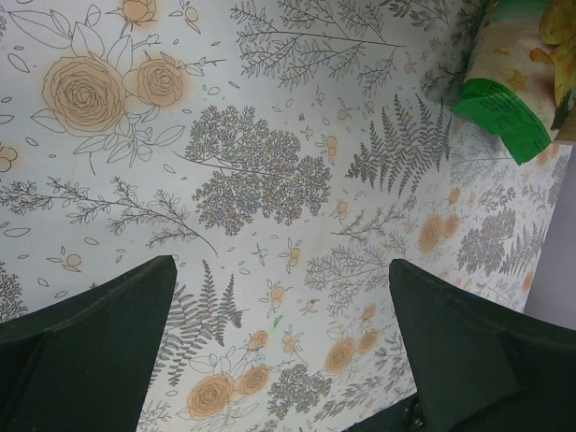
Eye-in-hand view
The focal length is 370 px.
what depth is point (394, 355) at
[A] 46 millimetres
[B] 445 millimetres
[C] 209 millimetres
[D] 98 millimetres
[B]
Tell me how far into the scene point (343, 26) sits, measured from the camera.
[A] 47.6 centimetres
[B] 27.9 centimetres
[B]
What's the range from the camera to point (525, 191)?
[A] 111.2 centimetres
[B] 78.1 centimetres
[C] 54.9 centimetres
[C]
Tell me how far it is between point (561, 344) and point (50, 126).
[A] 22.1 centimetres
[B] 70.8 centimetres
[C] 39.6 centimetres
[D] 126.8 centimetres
[A]
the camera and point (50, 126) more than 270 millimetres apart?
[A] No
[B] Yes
[A]
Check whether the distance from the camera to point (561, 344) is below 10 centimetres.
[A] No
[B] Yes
[B]
